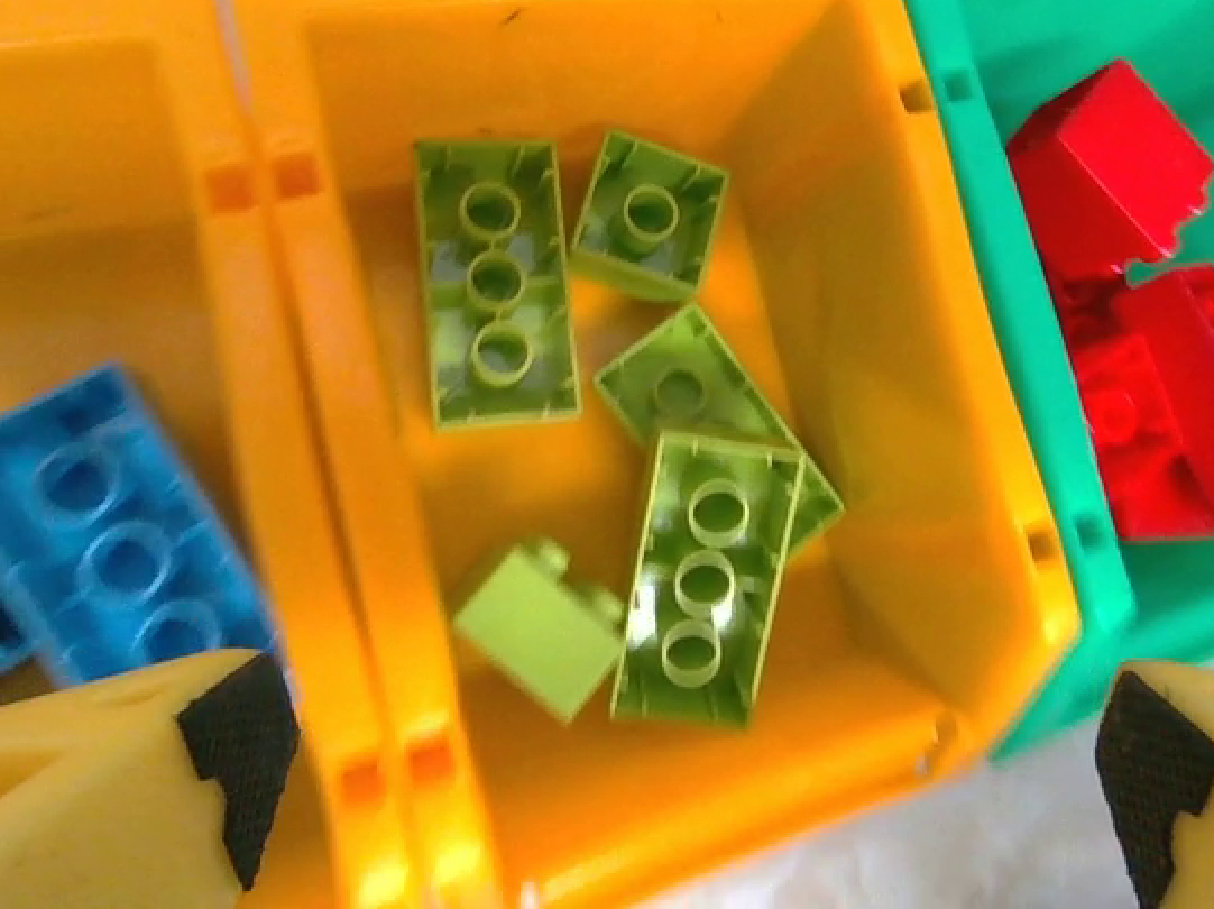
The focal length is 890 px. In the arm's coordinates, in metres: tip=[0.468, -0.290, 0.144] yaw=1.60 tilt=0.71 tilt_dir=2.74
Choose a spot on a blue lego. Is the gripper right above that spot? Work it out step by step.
Blue lego: pixel (113, 562)
Spot straight below the gripper: (542, 622)
Gap right in the picture ≈ -0.076 m
Gap up in the picture ≈ 0.012 m
Picture right, in the arm's axes = (cos(yaw), sin(yaw)) = (cos(1.60), sin(1.60)) = (-0.029, 1.000)
Picture up, in the arm's axes = (-sin(yaw), cos(yaw)) = (-1.000, -0.029)
Move = gap right × picture right + gap up × picture up = -0.076 × (-0.029, 1.000) + 0.012 × (-1.000, -0.029) = (-0.010, -0.076) m
New position = tip + move = (0.468, -0.290) + (-0.010, -0.076) = (0.458, -0.366) m
Length of the move = √((-0.010)² + (-0.076)²) = 0.077 m
Lined up (within 0.02 m)? 0.077 ≥ 0.02, so no
